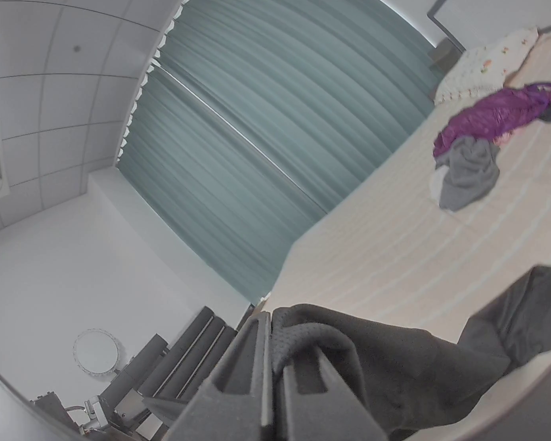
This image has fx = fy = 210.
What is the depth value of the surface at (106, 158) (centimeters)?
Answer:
225.4 centimeters, roughly.
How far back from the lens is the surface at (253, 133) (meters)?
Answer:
Close to 1.781 meters.
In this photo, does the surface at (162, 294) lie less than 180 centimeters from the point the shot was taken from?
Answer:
Nope.
